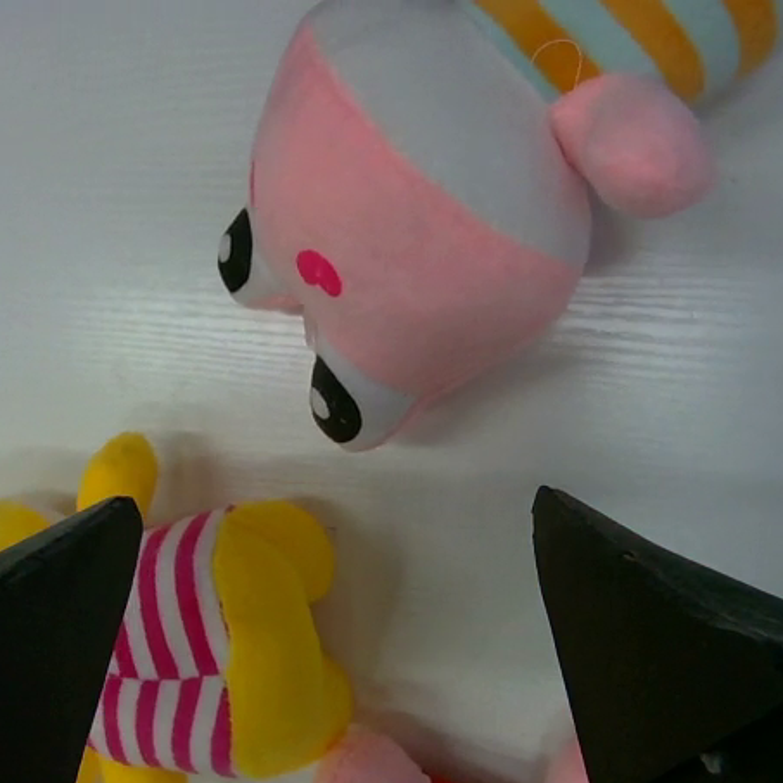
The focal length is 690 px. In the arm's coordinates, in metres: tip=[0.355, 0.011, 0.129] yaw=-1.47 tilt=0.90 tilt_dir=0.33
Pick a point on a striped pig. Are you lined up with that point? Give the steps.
Striped pig: at (408, 260)
Spot straight below the gripper: (424, 470)
Gap right in the image ≈ 0.013 m, after correcting for the viewing angle (in raw pixels, the point is left of the landing spot)
Gap up in the image ≈ 0.057 m
Image right, in the arm's axes = (cos(yaw), sin(yaw)) = (cos(-1.47), sin(-1.47)) = (0.101, -0.995)
Image up, in the arm's axes = (-sin(yaw), cos(yaw)) = (0.995, 0.101)
Move = gap right × image right + gap up × image up = 0.013 × (0.101, -0.995) + 0.057 × (0.995, 0.101) = (0.058, -0.007) m
Goal = tip + move = (0.355, 0.011) + (0.058, -0.007) = (0.413, 0.004) m
Distance to move = √(0.058² + (-0.007)²) = 0.058 m
Lined up (within 0.02 m)? 0.058 ≥ 0.02, so no
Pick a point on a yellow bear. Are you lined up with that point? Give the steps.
Yellow bear: at (216, 655)
Spot straight below the gripper: (424, 470)
Gap right in the image ≈ -0.045 m
Gap up in the image ≈ -0.046 m
Image right, in the arm's axes = (cos(yaw), sin(yaw)) = (cos(-1.47), sin(-1.47)) = (0.101, -0.995)
Image up, in the arm's axes = (-sin(yaw), cos(yaw)) = (0.995, 0.101)
Move = gap right × image right + gap up × image up = -0.045 × (0.101, -0.995) + (-0.046) × (0.995, 0.101) = (-0.050, 0.040) m
Goal = tip + move = (0.355, 0.011) + (-0.050, 0.040) = (0.305, 0.051) m
Distance to move = √((-0.050)² + 0.040²) = 0.064 m
Lined up (within 0.02 m)? 0.064 ≥ 0.02, so no
